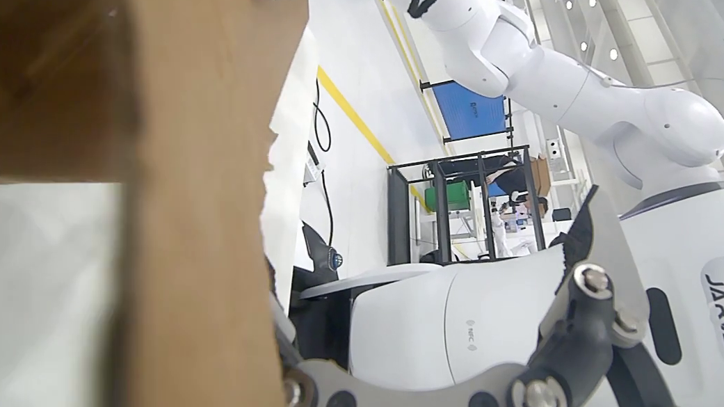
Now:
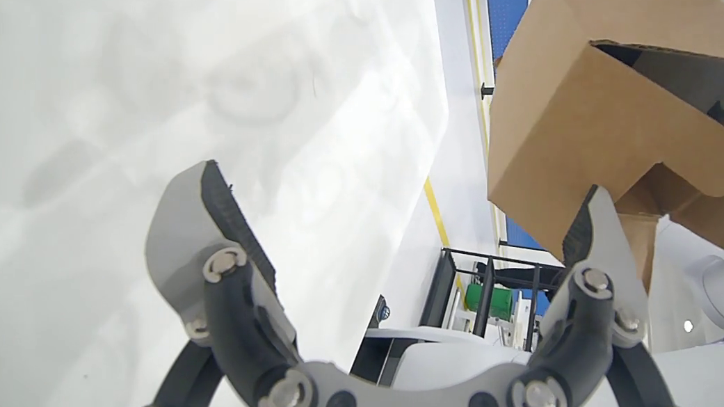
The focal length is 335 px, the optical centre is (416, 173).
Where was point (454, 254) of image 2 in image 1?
[401, 168]
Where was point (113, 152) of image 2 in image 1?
out of view
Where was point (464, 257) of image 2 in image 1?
[412, 168]
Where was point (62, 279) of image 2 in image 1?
out of view
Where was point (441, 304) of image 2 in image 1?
[403, 217]
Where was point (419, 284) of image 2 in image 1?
[375, 208]
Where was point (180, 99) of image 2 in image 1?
out of view
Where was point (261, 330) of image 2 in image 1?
on the gripper
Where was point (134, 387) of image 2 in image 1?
out of view
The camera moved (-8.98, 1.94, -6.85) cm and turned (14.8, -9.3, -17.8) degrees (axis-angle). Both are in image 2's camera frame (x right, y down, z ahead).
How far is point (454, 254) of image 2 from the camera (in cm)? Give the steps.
Same point in image 1: (401, 168)
Lens distortion: small
With the camera's turn undone = (401, 168) rotated by (-14.8, 9.3, 17.8) degrees = (444, 259)
Parallax in x = 444 − 454 = -10 px
Pixels from centre = 444 − 416 = 28 px
Depth = (focal length × move right − pixels from centre × move ahead) ÷ parallax = (335 × (-8.98) − 28 × (-6.85)) ÷ (-10) = (-3008.3 − (-191.8)) ÷ (-10) = -2816.5 ÷ (-10) = 281.6 cm
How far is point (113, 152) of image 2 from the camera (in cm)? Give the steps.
Same point in image 1: out of view, so can't triangulate
Depth by eye ≈ 15.2 cm
